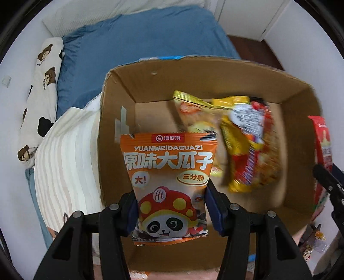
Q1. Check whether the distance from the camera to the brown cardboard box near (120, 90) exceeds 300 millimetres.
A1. No

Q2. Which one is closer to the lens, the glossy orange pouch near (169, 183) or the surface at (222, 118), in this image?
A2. Between the surface at (222, 118) and the glossy orange pouch near (169, 183), the nearer to the camera turns out to be the glossy orange pouch near (169, 183).

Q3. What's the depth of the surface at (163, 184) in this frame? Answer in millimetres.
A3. Looking through the camera, the surface at (163, 184) is about 94 millimetres away.

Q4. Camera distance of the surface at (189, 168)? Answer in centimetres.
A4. The surface at (189, 168) appears at a camera distance of 9.4 centimetres.

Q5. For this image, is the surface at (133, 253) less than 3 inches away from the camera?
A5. No

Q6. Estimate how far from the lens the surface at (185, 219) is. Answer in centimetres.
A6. Measured from the camera, the surface at (185, 219) is 9.4 centimetres away.

